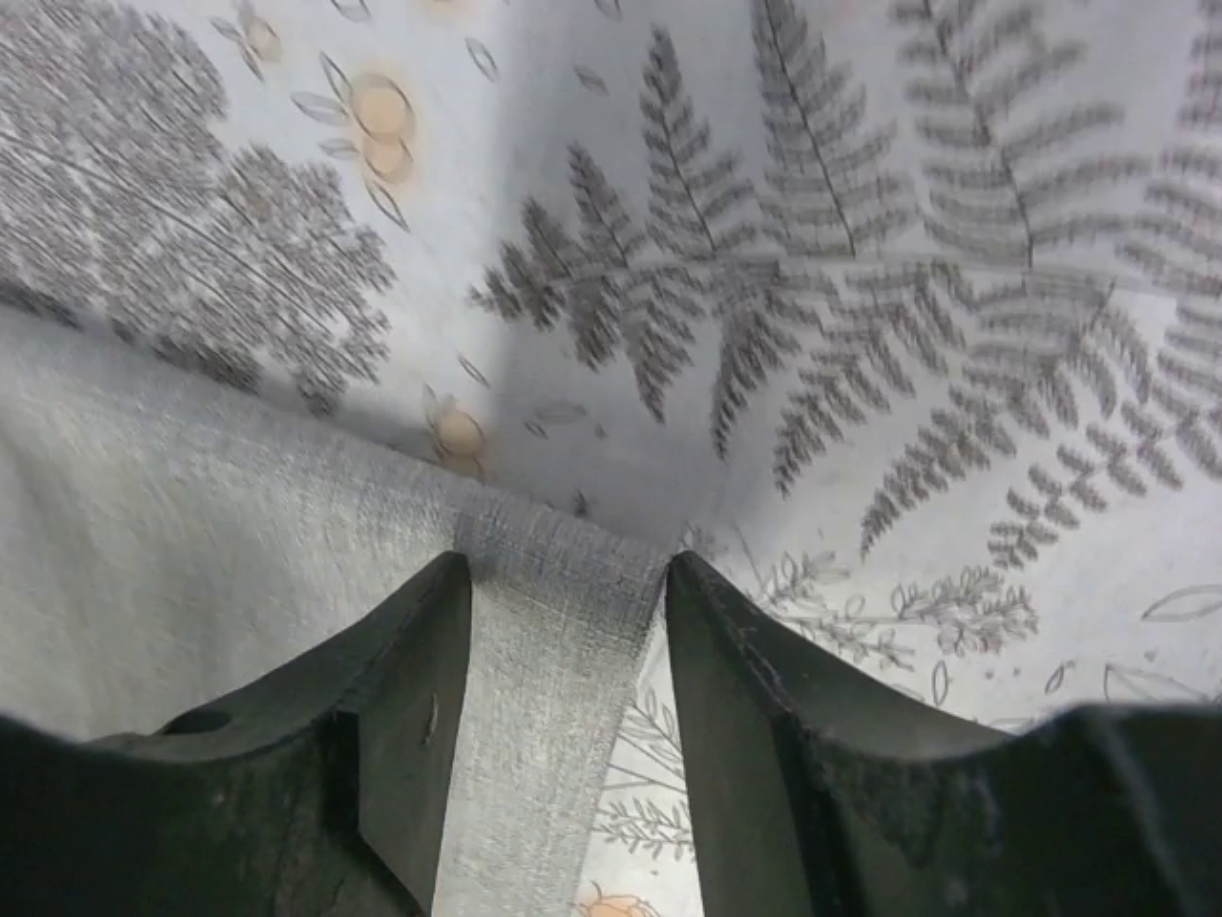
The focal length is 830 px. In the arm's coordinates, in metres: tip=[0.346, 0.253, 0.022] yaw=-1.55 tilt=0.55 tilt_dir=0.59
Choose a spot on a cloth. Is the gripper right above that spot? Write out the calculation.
Cloth: pixel (858, 287)
Spot straight below the gripper: (573, 559)
Error right in the picture ≈ 0.043 m
Error up in the picture ≈ 0.051 m
Picture right, in the arm's axes = (cos(yaw), sin(yaw)) = (cos(-1.55), sin(-1.55)) = (0.021, -1.000)
Picture up, in the arm's axes = (-sin(yaw), cos(yaw)) = (1.000, 0.021)
Move = error right × picture right + error up × picture up = 0.043 × (0.021, -1.000) + 0.051 × (1.000, 0.021) = (0.052, -0.042) m
Target = tip + move = (0.346, 0.253) + (0.052, -0.042) = (0.398, 0.211) m
Distance to move = √(0.052² + (-0.042)²) = 0.067 m
Lined up (within 0.02 m)? 0.067 ≥ 0.02, so no
